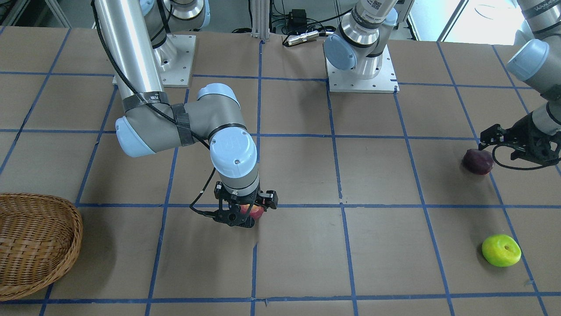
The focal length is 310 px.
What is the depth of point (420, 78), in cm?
113.7
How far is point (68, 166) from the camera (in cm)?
88.2
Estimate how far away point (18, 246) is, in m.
0.75
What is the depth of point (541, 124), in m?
0.67
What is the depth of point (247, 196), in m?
0.63
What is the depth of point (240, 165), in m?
0.50
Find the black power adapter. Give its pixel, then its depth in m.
(298, 19), 2.229 m
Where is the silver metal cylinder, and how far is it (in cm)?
(311, 36), 121.2 cm
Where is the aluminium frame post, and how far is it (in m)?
(260, 8), 1.086 m
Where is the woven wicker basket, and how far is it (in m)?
(40, 235), 0.768 m
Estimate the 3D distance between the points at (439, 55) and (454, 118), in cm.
32.2
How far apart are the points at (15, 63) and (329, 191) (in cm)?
116.4
